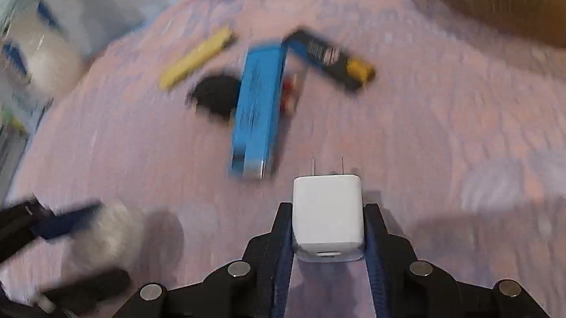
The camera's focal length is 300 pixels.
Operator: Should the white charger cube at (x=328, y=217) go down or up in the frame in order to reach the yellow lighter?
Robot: up
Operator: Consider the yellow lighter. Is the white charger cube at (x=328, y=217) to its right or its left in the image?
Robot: right
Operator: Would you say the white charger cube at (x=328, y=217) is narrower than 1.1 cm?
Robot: No.
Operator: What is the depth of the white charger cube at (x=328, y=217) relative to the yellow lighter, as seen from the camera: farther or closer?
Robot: closer
